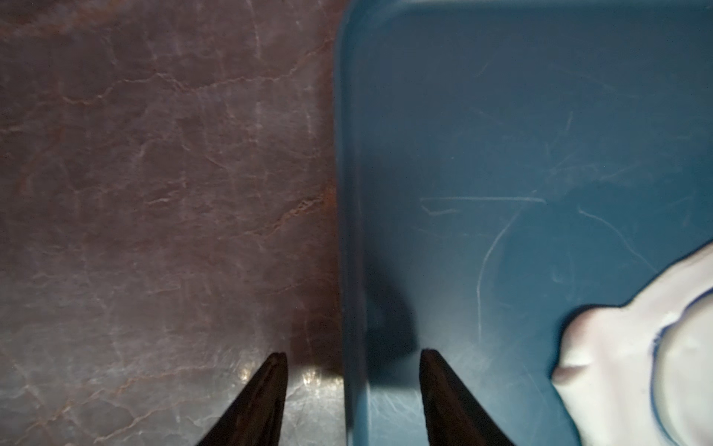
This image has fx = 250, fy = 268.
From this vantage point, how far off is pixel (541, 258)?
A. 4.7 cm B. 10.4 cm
B. 10.4 cm
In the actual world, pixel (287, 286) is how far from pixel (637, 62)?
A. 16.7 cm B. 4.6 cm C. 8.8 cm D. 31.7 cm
A. 16.7 cm
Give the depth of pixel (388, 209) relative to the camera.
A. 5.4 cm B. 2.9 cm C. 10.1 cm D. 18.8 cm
C. 10.1 cm
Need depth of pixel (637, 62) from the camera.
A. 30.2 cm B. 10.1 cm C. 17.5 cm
B. 10.1 cm
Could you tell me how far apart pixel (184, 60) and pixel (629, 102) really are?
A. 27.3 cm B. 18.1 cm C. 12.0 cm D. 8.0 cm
B. 18.1 cm
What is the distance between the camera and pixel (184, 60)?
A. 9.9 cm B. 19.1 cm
A. 9.9 cm
